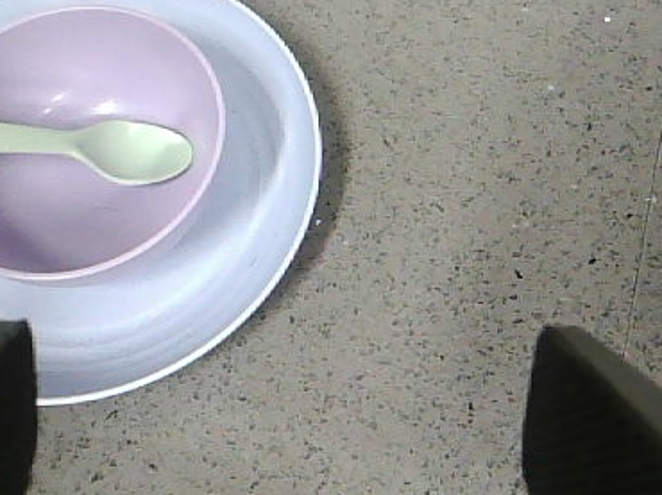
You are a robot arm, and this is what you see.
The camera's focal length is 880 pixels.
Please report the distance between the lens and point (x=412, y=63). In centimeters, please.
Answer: Around 44.1 centimeters
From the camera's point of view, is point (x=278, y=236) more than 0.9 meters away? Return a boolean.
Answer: False
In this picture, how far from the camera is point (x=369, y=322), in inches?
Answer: Around 15.3 inches
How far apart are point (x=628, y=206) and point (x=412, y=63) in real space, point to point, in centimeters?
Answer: Around 12.3 centimeters
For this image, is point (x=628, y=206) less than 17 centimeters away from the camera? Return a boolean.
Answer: False
